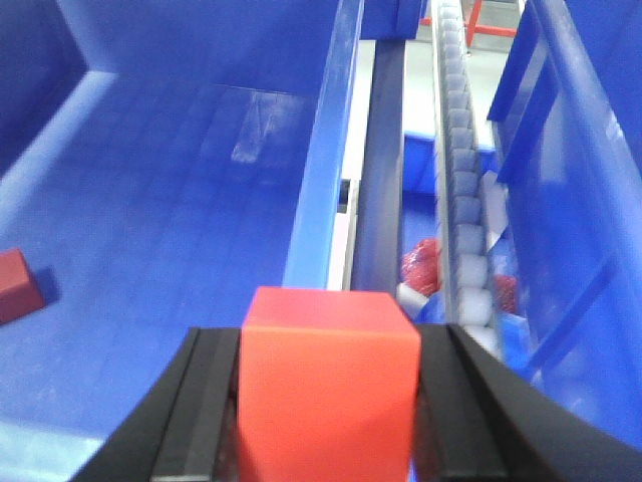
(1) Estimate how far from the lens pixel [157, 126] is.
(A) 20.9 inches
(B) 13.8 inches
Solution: (A) 20.9 inches
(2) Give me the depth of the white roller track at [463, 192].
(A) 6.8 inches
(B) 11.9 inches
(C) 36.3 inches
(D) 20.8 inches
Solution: (D) 20.8 inches
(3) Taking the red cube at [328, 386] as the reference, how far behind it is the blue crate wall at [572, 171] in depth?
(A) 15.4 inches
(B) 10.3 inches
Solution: (B) 10.3 inches
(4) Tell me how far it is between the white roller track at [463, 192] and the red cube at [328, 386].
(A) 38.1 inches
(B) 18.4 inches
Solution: (B) 18.4 inches
